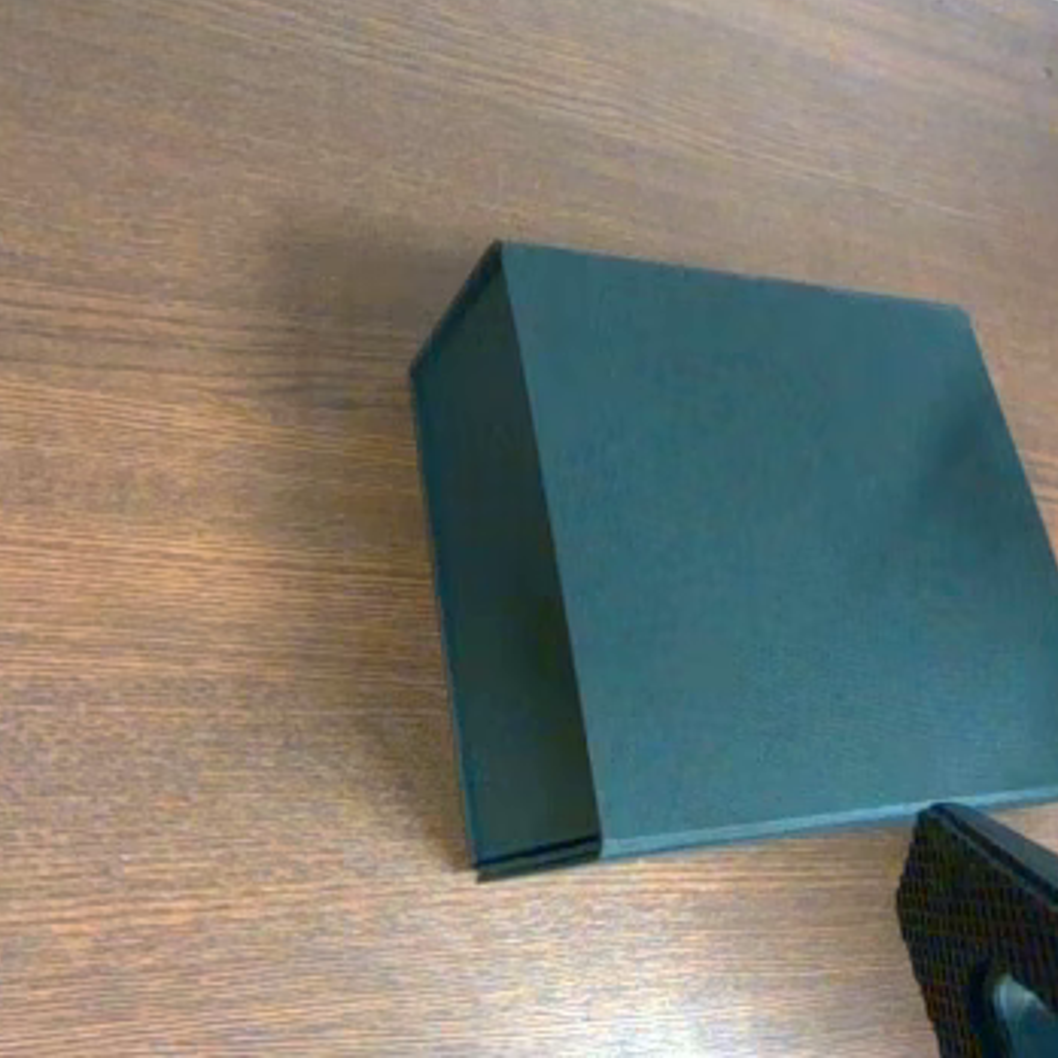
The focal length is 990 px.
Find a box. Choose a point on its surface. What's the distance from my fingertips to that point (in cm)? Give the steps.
Where the fingertips would meet: at (434, 862), depth ≈ 9.5 cm
Box: at (767, 652), depth ≈ 28.1 cm
Forward = object depth − fingertip depth = 28.1 − 9.5 = 18.6 cm
Right of the fingertips ≈ 9.3 cm
Down from the fingertips ≈ 0.6 cm
Total distance = √(forward² + right² + down²) = √(18.6² + 9.3² + 0.6²) = 20.8 cm
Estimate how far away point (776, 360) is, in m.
0.328
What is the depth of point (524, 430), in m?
0.286
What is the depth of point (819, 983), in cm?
34.4
